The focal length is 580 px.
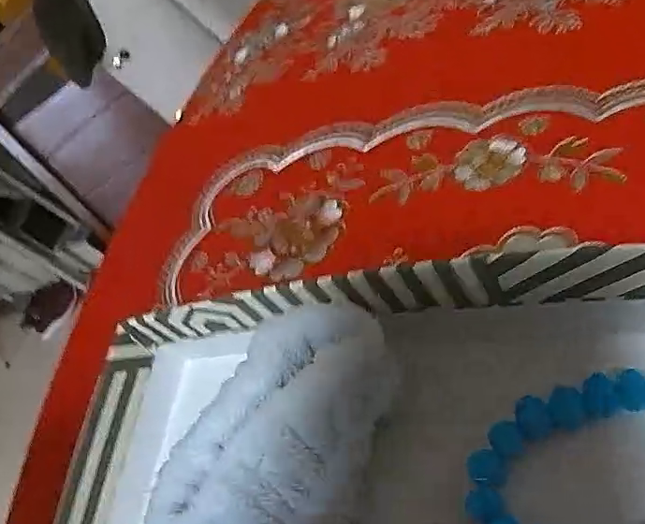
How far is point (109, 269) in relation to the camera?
0.341 m

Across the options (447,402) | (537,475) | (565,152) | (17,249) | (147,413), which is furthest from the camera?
(17,249)

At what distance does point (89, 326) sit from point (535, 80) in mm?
265

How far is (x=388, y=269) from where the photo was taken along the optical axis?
0.150 meters

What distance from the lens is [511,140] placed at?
21.0 centimetres

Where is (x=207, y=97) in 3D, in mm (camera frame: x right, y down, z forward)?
(-81, -123, 405)

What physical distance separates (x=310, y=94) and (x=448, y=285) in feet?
0.661

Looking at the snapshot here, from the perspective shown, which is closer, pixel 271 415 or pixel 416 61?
pixel 271 415

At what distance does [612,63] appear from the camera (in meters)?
0.207

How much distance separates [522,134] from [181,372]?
0.165 metres

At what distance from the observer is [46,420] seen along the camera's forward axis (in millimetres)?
295

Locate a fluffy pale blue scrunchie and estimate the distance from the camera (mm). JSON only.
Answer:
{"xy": [271, 435], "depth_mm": 133}

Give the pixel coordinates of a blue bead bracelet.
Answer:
(599,484)

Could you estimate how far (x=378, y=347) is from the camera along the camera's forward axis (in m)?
0.145

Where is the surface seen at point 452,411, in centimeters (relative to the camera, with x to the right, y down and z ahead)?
(3.6, 4.1, 15.4)

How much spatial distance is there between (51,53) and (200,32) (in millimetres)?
204

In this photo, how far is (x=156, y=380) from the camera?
22.4cm

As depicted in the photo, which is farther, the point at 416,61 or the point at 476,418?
the point at 416,61

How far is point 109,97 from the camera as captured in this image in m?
0.782
